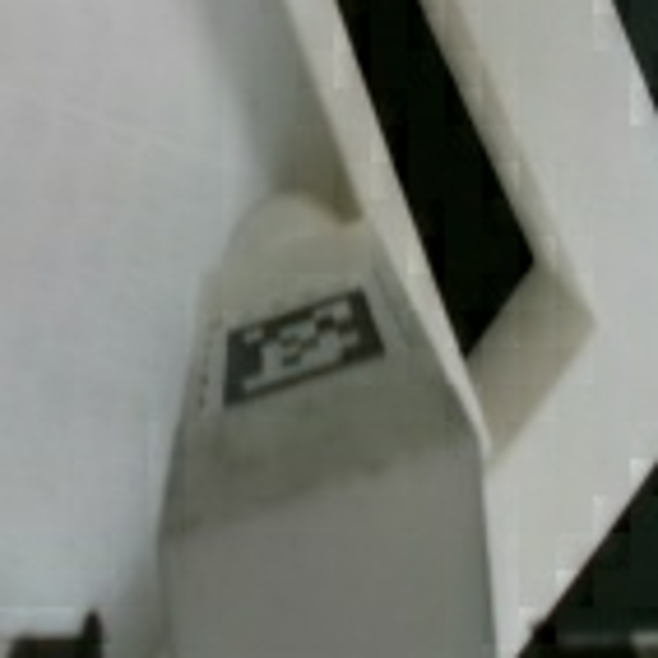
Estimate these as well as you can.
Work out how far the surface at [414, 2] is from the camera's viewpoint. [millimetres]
150 millimetres
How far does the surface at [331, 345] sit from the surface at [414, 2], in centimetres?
7.0 centimetres
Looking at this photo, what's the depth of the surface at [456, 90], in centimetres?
15.4 centimetres
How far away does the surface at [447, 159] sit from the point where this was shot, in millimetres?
156 millimetres
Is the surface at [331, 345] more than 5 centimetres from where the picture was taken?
yes
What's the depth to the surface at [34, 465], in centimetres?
15.5 centimetres
